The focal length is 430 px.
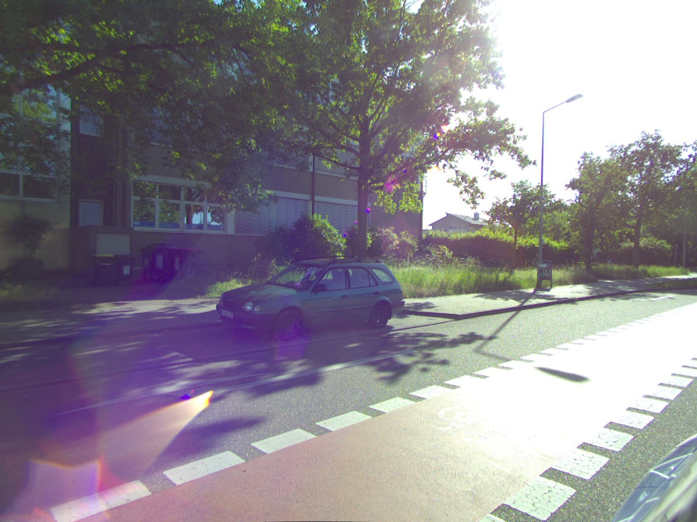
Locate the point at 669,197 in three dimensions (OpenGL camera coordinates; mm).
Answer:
(26166, 5009, -37408)

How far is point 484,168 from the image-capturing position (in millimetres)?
19775

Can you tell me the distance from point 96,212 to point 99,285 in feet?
18.3

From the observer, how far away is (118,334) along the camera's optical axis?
734 cm

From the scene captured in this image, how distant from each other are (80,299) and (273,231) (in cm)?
1090

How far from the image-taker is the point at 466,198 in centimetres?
1948

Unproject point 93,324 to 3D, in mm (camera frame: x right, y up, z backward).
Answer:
(-4743, -1135, -7746)

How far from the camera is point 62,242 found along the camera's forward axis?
16.2 meters

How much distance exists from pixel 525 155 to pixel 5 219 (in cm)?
1952

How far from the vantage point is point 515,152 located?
689 inches

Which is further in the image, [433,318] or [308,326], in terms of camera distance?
[433,318]

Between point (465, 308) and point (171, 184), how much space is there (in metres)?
14.3

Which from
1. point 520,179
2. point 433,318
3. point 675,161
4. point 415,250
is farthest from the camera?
point 675,161

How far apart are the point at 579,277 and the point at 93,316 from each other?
24177mm

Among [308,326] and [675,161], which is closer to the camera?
[308,326]

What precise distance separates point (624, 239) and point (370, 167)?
222 feet

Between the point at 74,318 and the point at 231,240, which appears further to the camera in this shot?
the point at 231,240

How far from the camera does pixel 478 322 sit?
409 inches

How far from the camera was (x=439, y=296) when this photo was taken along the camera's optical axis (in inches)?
583

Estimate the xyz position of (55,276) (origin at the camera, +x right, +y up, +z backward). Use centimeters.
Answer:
(-973, -48, -1371)

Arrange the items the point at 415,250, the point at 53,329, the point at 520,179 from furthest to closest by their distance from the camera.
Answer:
the point at 415,250 → the point at 520,179 → the point at 53,329

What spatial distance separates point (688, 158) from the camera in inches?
1485

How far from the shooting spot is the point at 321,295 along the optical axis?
321 inches
